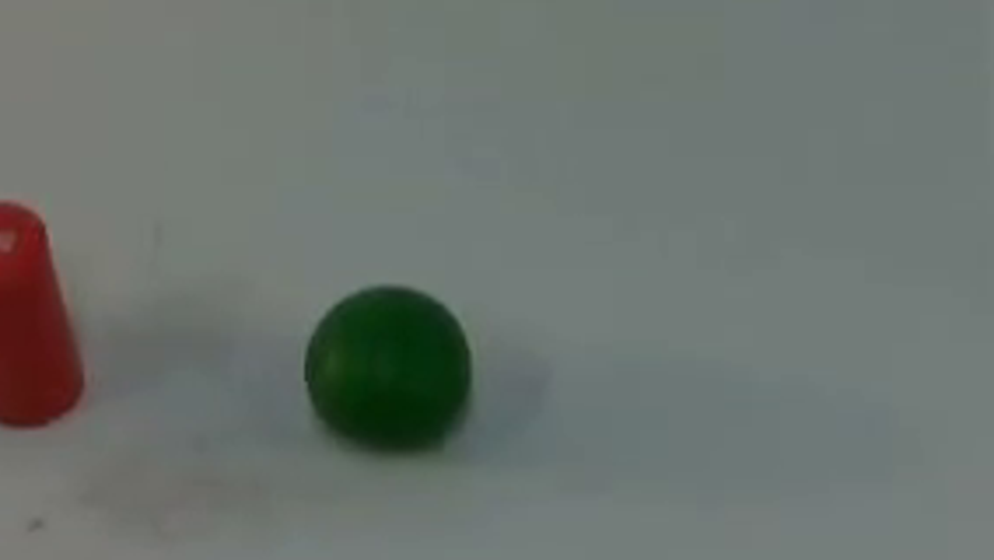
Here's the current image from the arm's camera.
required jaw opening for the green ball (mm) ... 43
